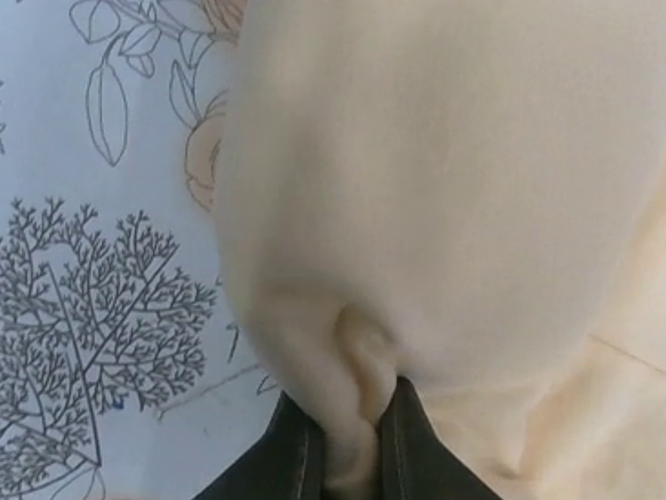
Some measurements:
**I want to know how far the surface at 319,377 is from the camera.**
12.4 cm

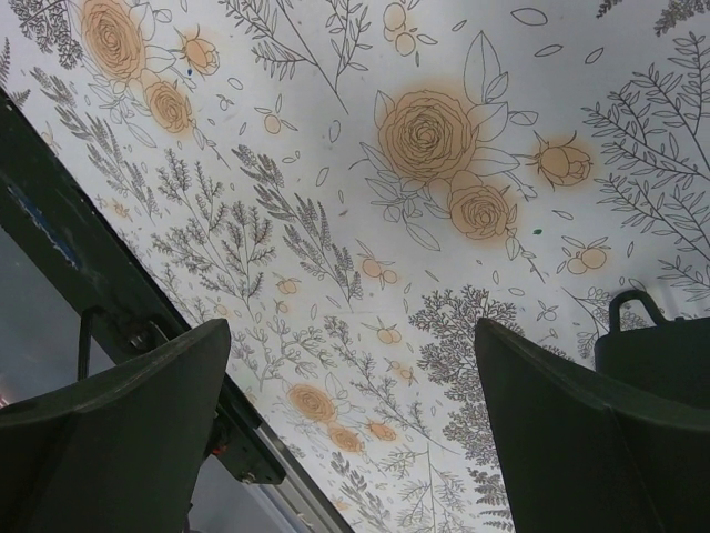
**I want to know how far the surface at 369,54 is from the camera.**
17.9 cm

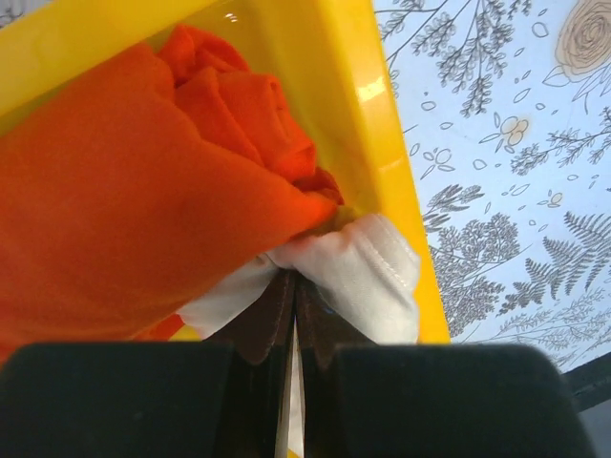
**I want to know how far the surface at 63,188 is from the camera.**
10.2 cm

